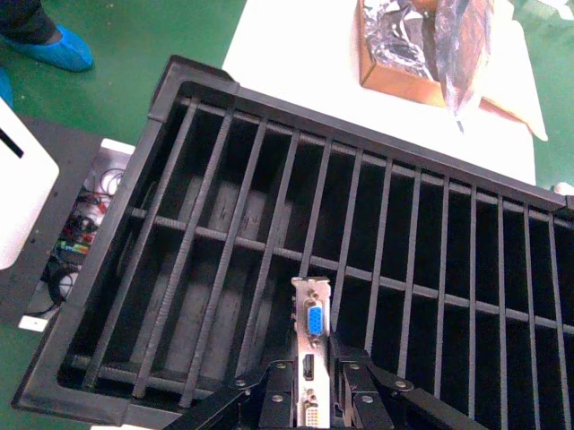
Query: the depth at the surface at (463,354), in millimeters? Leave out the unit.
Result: 375
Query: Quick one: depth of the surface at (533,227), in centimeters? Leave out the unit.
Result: 46.2
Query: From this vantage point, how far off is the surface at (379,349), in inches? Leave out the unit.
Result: 15.4
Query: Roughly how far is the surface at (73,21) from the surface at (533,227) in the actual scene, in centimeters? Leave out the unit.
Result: 171.4
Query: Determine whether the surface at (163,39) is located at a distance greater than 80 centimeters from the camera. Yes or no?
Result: Yes
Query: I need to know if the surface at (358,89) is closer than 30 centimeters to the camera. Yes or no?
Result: No
